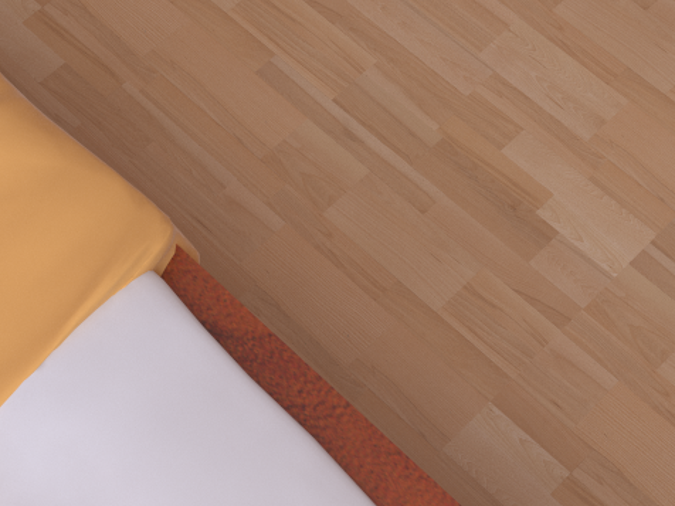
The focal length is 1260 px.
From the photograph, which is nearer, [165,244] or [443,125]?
[165,244]

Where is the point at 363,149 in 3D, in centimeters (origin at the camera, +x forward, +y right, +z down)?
(139, 3, -11)

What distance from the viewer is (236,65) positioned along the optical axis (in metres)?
1.45

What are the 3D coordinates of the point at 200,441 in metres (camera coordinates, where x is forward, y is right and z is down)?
(0.92, -0.10, 0.14)

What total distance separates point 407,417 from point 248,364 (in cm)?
31

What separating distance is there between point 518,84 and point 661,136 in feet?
0.56

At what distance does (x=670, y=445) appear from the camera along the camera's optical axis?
1205 mm

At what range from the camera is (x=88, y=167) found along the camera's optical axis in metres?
1.02

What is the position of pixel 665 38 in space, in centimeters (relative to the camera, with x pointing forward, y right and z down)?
(143, 37, -24)

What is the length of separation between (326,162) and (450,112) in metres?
0.15

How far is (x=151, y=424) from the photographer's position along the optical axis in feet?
3.03

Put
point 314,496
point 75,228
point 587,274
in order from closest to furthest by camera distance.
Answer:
1. point 314,496
2. point 75,228
3. point 587,274

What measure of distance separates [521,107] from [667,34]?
0.64 ft

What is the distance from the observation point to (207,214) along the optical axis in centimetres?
137

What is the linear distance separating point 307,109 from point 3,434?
60cm

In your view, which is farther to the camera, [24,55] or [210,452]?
[24,55]

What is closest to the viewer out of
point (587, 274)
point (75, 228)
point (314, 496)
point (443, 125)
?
point (314, 496)

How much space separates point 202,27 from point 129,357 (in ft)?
2.06

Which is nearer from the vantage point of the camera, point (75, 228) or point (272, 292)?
point (75, 228)

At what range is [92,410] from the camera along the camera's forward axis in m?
0.93

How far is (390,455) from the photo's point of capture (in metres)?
0.93

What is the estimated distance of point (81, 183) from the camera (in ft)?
3.31

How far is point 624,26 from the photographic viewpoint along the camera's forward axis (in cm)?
144
